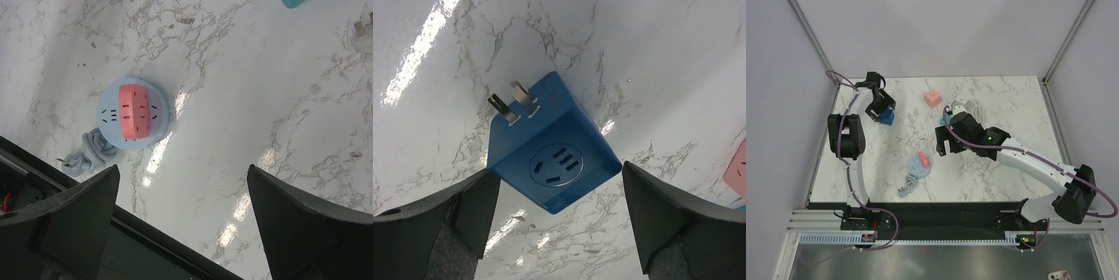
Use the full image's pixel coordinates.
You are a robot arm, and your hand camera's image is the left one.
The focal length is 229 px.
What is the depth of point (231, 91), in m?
0.309
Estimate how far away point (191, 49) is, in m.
0.317
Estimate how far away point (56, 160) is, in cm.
39.1
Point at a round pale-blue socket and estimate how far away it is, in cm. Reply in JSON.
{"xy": [107, 105], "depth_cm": 32.0}
